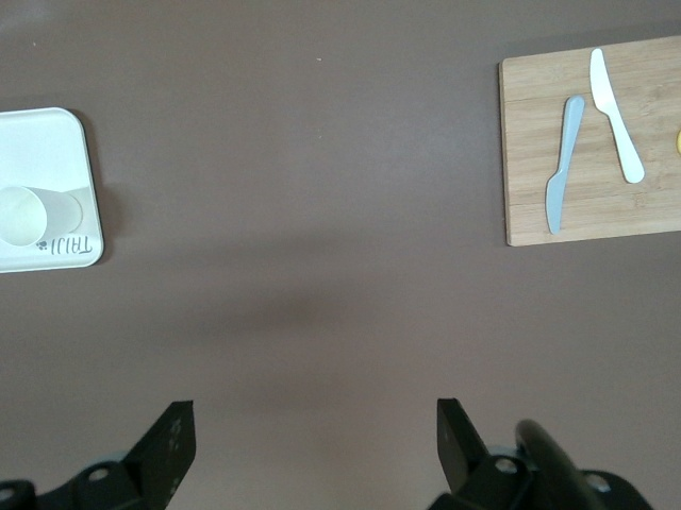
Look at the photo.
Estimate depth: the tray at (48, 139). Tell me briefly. I'd say 0.565 m.
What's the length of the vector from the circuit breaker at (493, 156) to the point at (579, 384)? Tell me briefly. This photo doesn't show any circuit breaker.
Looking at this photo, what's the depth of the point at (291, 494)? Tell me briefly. About 0.642 m from the camera.
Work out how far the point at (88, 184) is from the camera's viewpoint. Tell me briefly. 0.572 m, roughly.
